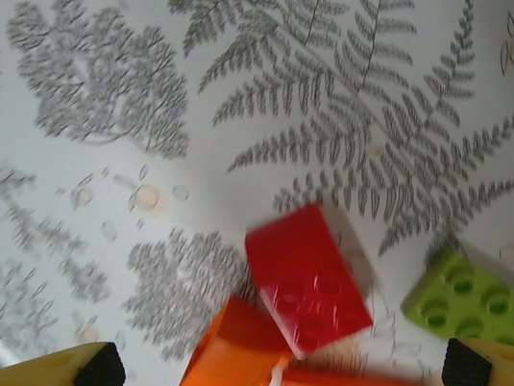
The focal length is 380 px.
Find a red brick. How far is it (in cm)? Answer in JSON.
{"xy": [307, 278], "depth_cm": 13.4}
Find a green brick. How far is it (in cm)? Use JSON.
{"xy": [488, 307], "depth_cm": 13.8}
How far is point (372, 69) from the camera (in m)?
0.131
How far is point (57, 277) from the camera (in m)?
0.159
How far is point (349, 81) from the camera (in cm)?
13.2
